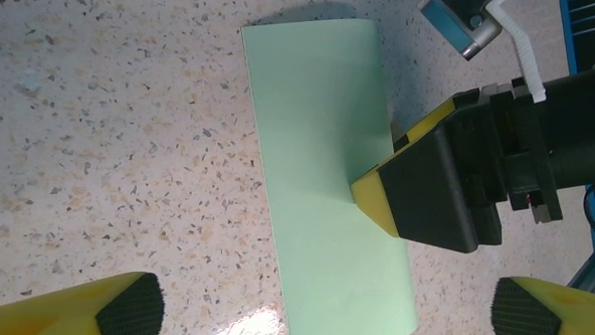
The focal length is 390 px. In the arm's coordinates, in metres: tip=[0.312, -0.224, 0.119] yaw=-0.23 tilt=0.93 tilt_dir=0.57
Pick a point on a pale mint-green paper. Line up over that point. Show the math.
Pale mint-green paper: pixel (316, 71)
Where the gripper would land: (160, 251)
Error right in the image ≈ 0.085 m
Error up in the image ≈ 0.101 m
Image right, in the arm's axes = (cos(yaw), sin(yaw)) = (cos(-0.23), sin(-0.23)) = (0.974, -0.228)
Image up, in the arm's axes = (-sin(yaw), cos(yaw)) = (0.228, 0.974)
Move = error right × image right + error up × image up = 0.085 × (0.974, -0.228) + 0.101 × (0.228, 0.974) = (0.106, 0.079) m
Goal = tip + move = (0.312, -0.224) + (0.106, 0.079) = (0.418, -0.145) m
Length of the move = √(0.106² + 0.079²) = 0.132 m
Lined up already (within 0.02 m)? 0.132 ≥ 0.02, so no
